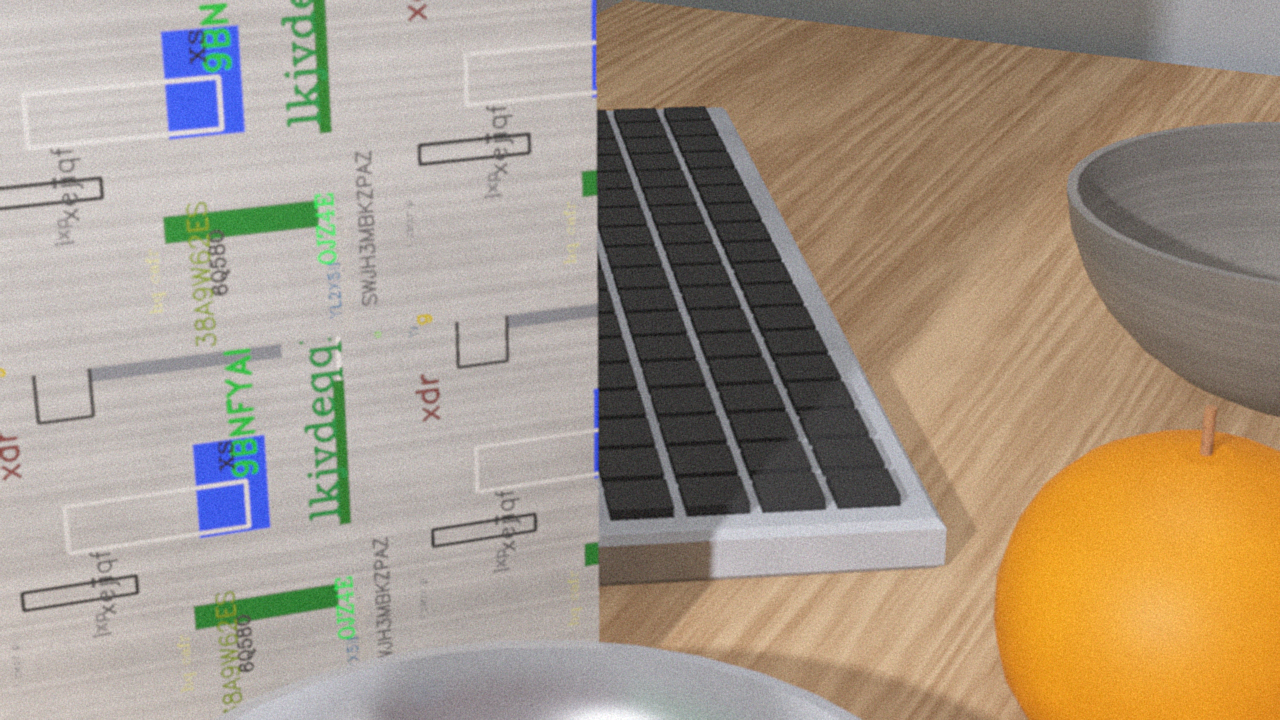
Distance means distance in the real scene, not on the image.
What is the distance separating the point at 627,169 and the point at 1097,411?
0.218 m

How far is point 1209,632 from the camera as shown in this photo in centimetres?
45.8

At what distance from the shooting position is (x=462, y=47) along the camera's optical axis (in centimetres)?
46.1

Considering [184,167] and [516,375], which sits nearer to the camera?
[184,167]

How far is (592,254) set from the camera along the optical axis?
0.487m

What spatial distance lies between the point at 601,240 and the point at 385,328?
0.992ft

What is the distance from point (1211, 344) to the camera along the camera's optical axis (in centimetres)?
64.7

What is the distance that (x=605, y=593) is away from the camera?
58.4 centimetres

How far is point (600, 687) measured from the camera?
0.475m

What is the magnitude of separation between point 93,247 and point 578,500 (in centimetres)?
11.8

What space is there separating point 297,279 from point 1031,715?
17.3 centimetres

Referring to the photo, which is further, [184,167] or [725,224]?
[725,224]

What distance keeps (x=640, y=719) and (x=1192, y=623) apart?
10.9cm

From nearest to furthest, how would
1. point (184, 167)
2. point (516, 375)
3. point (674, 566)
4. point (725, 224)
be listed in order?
1. point (184, 167)
2. point (516, 375)
3. point (674, 566)
4. point (725, 224)

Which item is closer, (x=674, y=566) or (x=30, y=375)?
(x=30, y=375)

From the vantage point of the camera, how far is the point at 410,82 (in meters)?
0.460

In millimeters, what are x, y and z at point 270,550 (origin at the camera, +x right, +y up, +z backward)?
(-75, -39, -487)

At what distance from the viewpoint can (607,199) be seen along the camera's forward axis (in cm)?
80.5

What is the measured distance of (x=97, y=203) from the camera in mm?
448

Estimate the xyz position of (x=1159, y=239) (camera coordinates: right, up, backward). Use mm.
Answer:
(162, 38, -744)

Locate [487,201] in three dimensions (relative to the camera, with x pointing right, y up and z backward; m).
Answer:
(-0.030, 0.032, -0.475)

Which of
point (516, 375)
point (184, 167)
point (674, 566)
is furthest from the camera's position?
point (674, 566)

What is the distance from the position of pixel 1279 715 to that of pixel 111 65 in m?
0.254
